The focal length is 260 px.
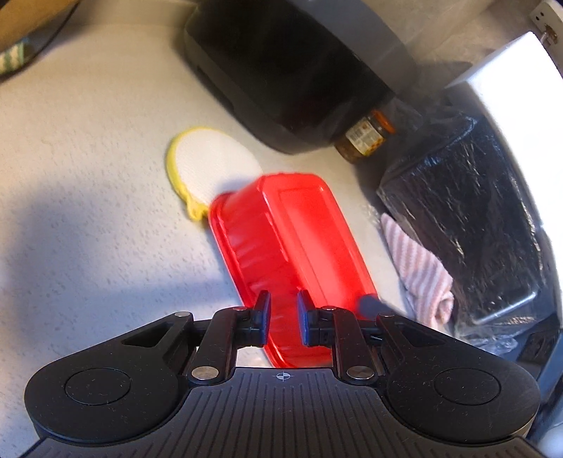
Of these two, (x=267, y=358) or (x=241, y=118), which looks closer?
(x=267, y=358)

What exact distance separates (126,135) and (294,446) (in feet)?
0.843

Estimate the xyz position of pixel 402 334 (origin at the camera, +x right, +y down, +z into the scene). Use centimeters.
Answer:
(3.9, 3.4, 7.6)

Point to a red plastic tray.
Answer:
[299,239]

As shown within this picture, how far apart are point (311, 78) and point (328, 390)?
1.057ft

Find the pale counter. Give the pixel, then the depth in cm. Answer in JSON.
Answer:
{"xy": [87, 176], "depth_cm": 16.1}

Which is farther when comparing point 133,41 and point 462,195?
point 462,195

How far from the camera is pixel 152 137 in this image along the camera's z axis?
0.734ft

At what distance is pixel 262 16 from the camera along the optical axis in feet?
0.826

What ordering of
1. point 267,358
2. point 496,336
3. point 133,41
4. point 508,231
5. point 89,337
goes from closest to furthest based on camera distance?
1. point 89,337
2. point 267,358
3. point 133,41
4. point 508,231
5. point 496,336

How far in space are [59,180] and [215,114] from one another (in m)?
0.216

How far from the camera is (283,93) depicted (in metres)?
0.304

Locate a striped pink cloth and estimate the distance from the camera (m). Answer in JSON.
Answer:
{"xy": [418, 271], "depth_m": 0.399}

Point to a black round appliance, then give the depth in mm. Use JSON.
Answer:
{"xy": [288, 70], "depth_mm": 283}

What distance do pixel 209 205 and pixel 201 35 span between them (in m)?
0.294

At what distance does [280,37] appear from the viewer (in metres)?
0.259

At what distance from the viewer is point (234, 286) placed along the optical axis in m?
0.208

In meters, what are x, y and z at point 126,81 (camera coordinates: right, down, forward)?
(-0.183, -0.173, 0.231)

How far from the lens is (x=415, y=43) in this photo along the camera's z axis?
0.427m

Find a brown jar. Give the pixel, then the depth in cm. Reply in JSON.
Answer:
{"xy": [365, 136], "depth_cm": 48.5}

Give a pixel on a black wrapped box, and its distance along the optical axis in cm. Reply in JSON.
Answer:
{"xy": [464, 226], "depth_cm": 38.7}

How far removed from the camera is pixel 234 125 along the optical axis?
0.326 meters

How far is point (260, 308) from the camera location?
10.9 cm
